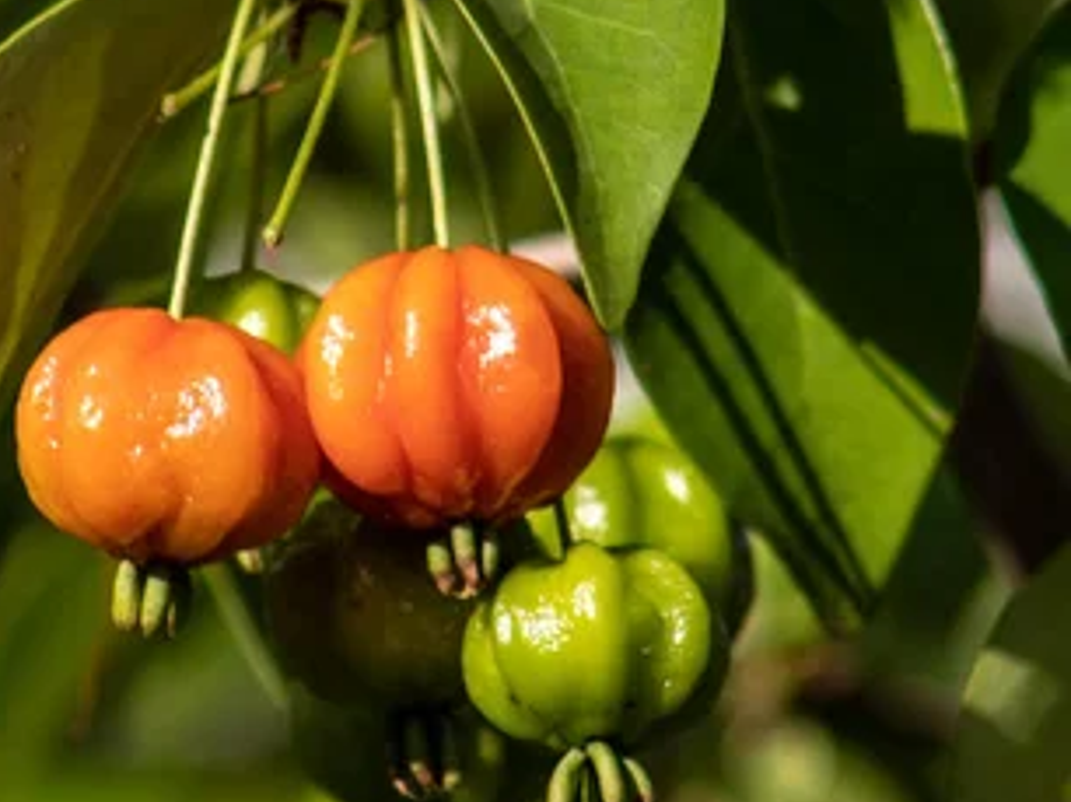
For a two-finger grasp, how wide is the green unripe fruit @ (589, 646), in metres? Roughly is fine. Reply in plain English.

The breadth of the green unripe fruit @ (589, 646) is about 0.02 metres.

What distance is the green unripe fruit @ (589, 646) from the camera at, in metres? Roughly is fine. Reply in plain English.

The estimated depth of the green unripe fruit @ (589, 646) from the camera is 0.30 metres.

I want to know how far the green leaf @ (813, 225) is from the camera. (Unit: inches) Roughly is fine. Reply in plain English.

The green leaf @ (813, 225) is at a depth of 14 inches.

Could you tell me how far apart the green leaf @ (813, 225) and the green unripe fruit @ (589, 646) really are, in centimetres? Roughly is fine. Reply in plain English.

The green leaf @ (813, 225) and the green unripe fruit @ (589, 646) sit about 6 centimetres from each other.

